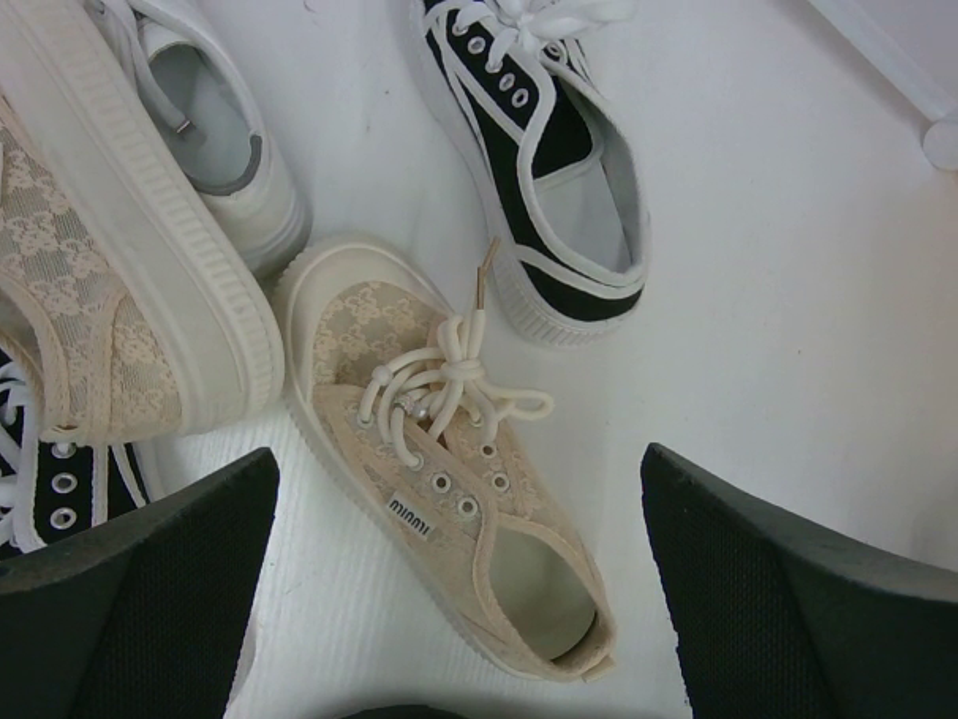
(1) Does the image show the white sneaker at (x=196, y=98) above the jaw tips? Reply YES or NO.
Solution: YES.
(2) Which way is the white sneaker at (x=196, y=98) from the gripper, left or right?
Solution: Looks like left.
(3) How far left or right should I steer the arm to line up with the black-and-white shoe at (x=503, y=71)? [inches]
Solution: Close to 0.9 in right.
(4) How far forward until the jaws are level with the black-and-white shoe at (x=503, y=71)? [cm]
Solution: I'd say 21.6 cm.
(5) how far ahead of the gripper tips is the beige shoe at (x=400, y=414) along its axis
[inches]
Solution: About 3.4 in, forward only.
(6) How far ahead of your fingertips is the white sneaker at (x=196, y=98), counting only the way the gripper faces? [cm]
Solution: Looks like 22.6 cm.
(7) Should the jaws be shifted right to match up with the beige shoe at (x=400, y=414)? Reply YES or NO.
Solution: NO
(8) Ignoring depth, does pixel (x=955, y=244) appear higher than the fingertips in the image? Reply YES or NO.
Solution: YES.
